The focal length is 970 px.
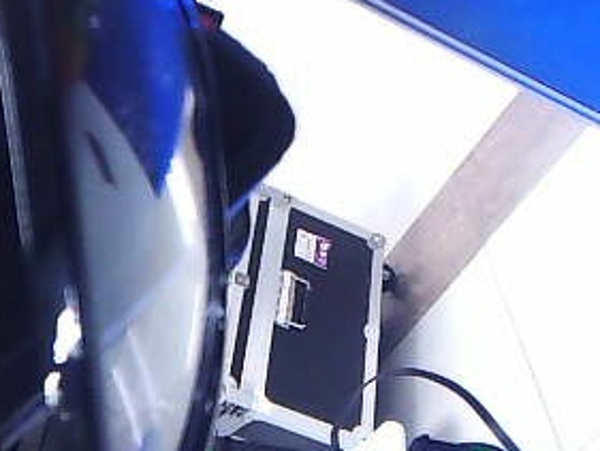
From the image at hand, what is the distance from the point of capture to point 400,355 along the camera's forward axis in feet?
8.441

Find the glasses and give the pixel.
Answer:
(127, 229)

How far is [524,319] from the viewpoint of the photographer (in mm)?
2144

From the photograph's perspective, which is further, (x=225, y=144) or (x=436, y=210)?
(x=436, y=210)

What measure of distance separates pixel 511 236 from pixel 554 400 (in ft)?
1.580

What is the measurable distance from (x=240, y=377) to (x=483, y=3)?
1.596m

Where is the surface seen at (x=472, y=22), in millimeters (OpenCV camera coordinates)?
(104, -123, 585)

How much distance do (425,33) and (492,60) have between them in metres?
0.047

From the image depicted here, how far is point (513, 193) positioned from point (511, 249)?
0.541 ft

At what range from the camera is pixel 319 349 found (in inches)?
89.55

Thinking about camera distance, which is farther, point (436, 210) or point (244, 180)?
point (436, 210)

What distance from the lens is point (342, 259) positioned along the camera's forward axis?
2566 mm

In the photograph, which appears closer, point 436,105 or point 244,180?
point 244,180

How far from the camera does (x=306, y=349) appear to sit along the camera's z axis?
88.71 inches

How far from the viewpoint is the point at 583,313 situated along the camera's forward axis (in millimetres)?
1973

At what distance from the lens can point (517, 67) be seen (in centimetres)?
60.6

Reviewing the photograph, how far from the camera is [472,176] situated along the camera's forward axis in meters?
2.618

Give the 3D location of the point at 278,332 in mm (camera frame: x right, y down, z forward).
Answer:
(-50, 244, 2246)
